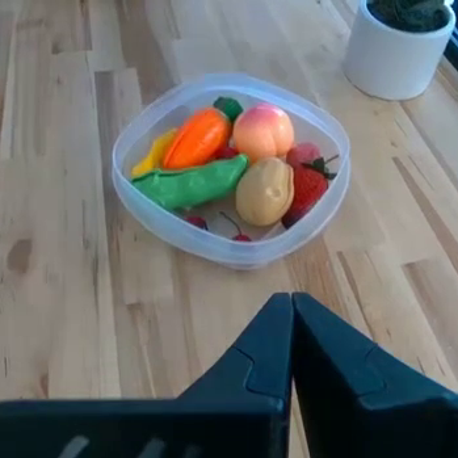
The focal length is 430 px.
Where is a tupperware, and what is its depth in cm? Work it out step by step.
Location: (318, 129)
Edges: (134, 119), (331, 218)
Size in the image = sqrt((331 - 134)**2 + (218 - 119)**2) = 220 px
True size ~ 19.5 cm
Distance = focal length * true size / size in the image = 430 * 19.5 / 220 = 38.1 cm
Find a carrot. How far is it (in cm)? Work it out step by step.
Location: (201, 138)
Edges: (186, 122), (216, 150)
Size in the image = sqrt((216 - 186)**2 + (150 - 122)**2) = 41 px
True size ~ 3.5 cm
Distance = focal length * true size / size in the image = 430 * 3.5 / 41 = 36.7 cm
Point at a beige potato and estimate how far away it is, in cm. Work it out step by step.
Location: (265, 185)
Edges: (265, 159), (265, 225)
Size in the image = 225 - 159 = 66 px
True size ~ 5.3 cm
Distance = focal length * true size / size in the image = 430 * 5.3 / 66 = 34.5 cm
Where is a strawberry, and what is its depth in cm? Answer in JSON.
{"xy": [312, 176], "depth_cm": 35.3}
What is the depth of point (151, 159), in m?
0.36
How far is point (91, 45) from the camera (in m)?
0.49
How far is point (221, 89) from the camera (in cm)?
40.1
